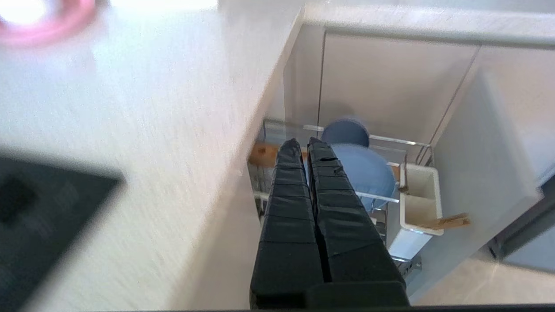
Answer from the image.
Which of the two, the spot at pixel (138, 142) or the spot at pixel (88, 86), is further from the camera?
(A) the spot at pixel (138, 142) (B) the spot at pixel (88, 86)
(B) the spot at pixel (88, 86)
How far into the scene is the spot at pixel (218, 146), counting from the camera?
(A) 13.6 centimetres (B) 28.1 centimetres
(B) 28.1 centimetres
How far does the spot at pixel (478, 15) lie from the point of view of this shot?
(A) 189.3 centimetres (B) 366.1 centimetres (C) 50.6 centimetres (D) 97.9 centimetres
(C) 50.6 centimetres
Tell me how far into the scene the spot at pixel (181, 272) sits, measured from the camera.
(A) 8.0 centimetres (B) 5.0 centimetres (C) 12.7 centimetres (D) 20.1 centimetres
(D) 20.1 centimetres
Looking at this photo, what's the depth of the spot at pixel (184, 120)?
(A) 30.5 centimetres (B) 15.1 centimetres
(A) 30.5 centimetres
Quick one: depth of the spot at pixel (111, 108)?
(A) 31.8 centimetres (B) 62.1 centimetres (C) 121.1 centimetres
(A) 31.8 centimetres
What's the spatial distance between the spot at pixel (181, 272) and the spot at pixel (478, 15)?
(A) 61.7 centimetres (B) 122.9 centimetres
(A) 61.7 centimetres
